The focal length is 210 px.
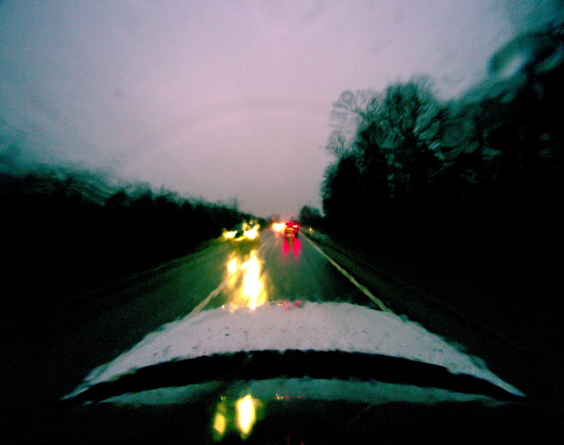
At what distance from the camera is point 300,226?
21.8m

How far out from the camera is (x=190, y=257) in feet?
34.8

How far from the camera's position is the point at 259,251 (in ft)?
37.4

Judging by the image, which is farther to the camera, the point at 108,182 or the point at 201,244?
the point at 108,182

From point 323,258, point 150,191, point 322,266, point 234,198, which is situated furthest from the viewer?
point 234,198

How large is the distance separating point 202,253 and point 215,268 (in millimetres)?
5508

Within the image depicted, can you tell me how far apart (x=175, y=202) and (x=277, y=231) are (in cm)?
967

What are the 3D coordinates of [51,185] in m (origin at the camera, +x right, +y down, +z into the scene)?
(-9.62, -1.47, 8.66)

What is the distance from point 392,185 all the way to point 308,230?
9130 mm

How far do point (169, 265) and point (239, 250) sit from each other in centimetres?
699

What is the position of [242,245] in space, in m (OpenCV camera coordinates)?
(-3.22, 1.76, 15.59)

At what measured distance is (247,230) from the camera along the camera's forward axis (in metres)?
15.7

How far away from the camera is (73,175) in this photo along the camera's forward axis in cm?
2201

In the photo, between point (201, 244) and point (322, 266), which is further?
point (201, 244)

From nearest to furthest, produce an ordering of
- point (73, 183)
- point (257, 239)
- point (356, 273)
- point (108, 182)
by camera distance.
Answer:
point (356, 273) < point (257, 239) < point (73, 183) < point (108, 182)

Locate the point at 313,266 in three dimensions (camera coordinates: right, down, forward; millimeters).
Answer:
(942, 1553, 7247)

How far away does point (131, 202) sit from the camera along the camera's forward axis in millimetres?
13156

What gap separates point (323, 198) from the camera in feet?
107

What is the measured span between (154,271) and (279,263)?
4624mm

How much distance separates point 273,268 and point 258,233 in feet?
30.4

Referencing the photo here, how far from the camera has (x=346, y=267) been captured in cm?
707

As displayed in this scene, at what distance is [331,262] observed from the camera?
7.92 m

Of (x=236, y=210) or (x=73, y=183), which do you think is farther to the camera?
(x=236, y=210)
